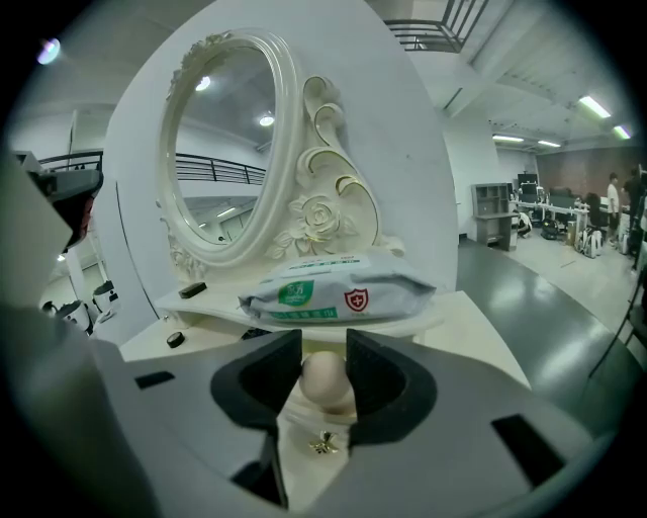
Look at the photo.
camera depth of the beige egg-shaped makeup sponge ... 3.6 inches.
